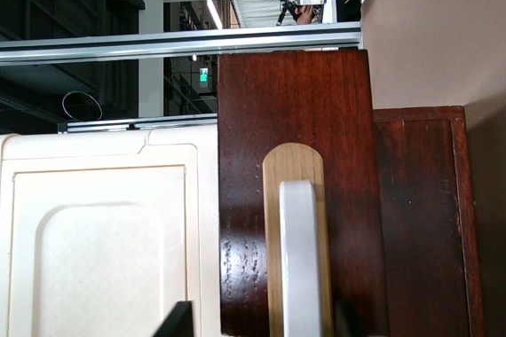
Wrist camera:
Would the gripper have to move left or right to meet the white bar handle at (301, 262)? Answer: right
